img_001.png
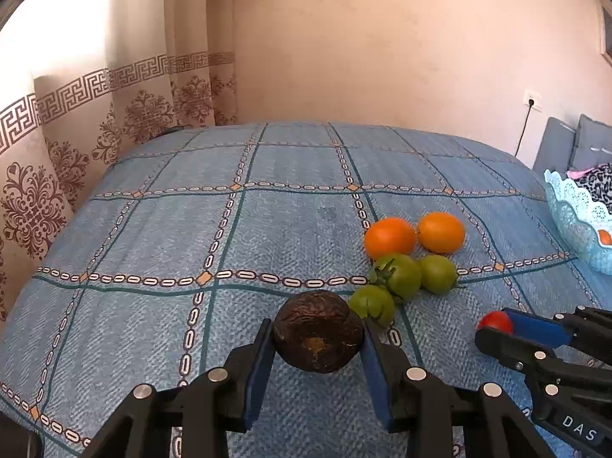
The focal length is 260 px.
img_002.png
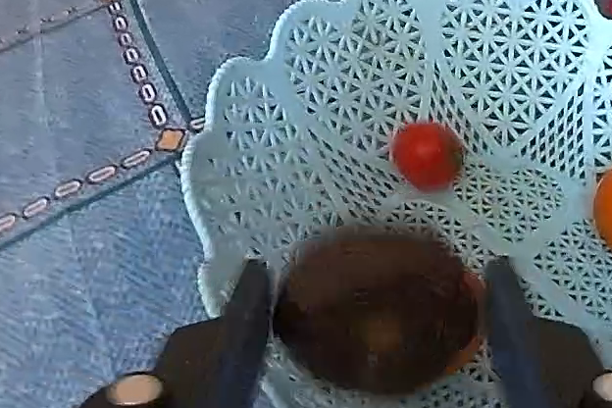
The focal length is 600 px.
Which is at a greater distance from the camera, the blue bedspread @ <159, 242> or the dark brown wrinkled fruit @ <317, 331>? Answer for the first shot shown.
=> blue bedspread
